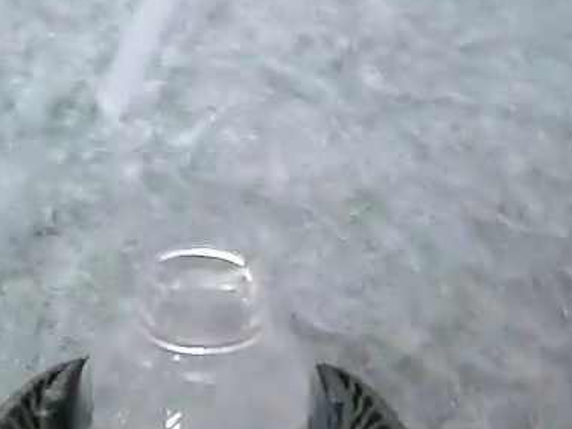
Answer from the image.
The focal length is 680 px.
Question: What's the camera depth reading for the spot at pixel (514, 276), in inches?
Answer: 10.9

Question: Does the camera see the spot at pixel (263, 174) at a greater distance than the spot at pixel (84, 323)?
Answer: Yes

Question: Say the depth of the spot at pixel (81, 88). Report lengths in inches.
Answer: 9.7

